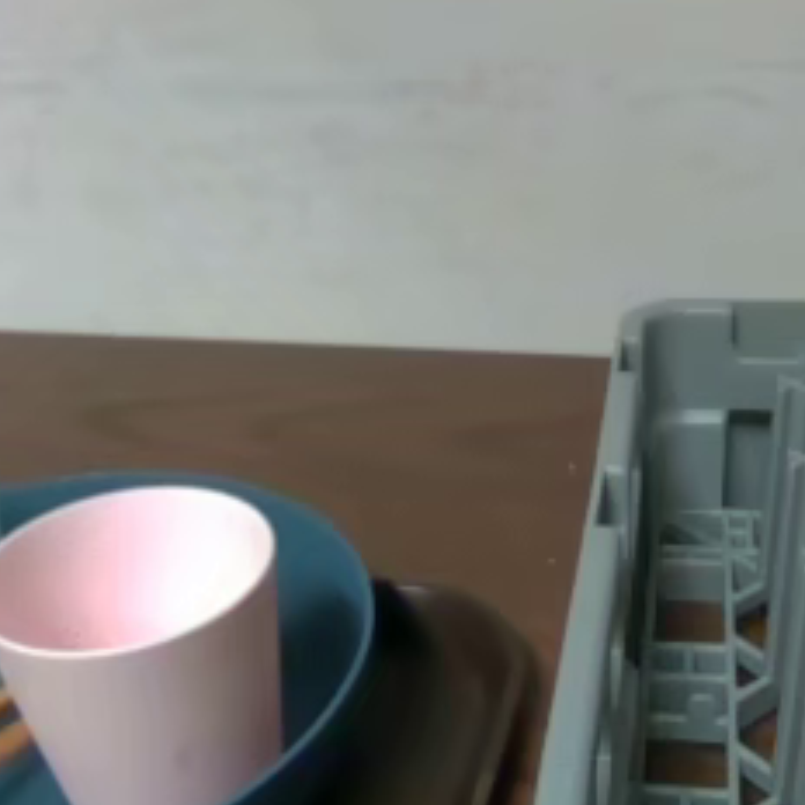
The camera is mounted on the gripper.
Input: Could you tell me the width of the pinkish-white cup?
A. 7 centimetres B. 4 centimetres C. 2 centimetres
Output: A
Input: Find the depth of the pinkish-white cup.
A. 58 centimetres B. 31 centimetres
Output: B
